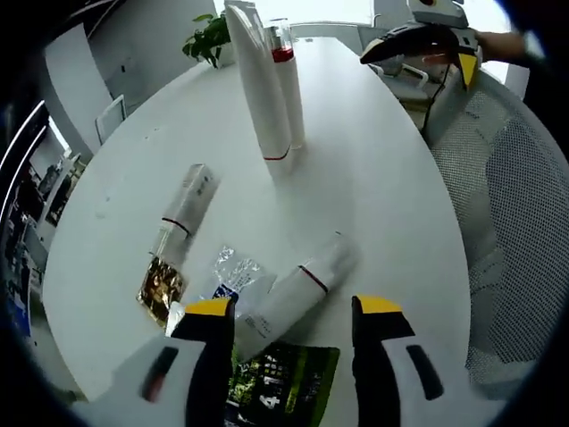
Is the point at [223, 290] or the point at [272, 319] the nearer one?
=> the point at [272, 319]
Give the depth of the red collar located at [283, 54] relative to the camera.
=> around 13.4 centimetres
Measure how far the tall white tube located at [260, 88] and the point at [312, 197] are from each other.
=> around 11.8 centimetres
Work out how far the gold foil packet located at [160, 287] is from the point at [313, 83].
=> around 48.5 centimetres
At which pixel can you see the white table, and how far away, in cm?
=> [383, 195], 18.4 centimetres
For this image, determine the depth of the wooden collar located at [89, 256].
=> The camera can't see the wooden collar from here.
